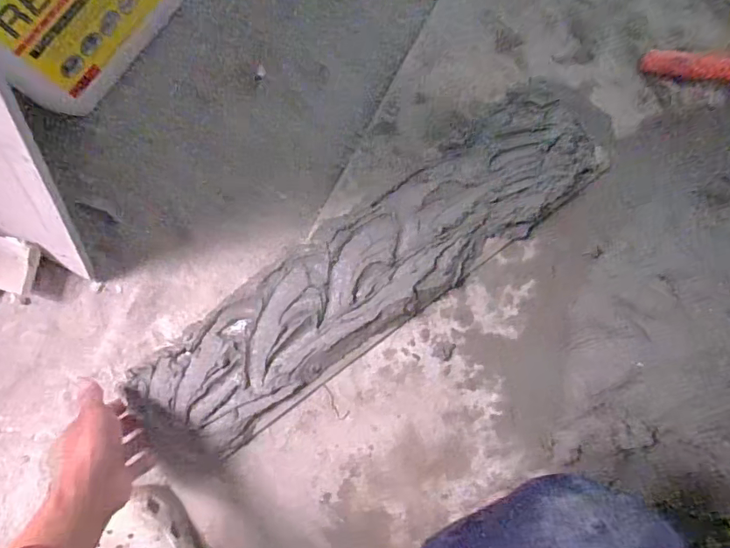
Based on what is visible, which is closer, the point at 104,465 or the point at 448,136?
the point at 104,465

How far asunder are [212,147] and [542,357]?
44.2 cm

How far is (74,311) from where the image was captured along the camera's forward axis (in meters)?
0.563

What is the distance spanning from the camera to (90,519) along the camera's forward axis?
0.396 meters

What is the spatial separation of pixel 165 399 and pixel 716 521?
58.7 centimetres

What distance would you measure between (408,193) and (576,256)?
20.5 centimetres

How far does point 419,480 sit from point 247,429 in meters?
0.201

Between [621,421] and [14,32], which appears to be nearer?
[14,32]

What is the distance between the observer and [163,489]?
1.769 feet

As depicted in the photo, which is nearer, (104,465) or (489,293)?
(104,465)

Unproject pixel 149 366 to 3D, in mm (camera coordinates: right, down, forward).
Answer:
(-233, 100, 533)

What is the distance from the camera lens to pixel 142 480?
53.2cm

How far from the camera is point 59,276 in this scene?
1.835 feet

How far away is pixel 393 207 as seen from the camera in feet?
1.779

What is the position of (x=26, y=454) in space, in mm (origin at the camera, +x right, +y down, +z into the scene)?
(-381, 204, 557)

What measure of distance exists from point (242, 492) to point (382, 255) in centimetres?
30.4

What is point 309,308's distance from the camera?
53.1 centimetres

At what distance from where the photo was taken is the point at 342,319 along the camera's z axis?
20.92 inches

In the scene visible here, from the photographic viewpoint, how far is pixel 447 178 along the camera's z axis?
542 mm

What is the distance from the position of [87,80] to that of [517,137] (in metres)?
0.461

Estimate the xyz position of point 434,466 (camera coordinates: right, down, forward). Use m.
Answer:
(0.079, 0.217, 0.558)
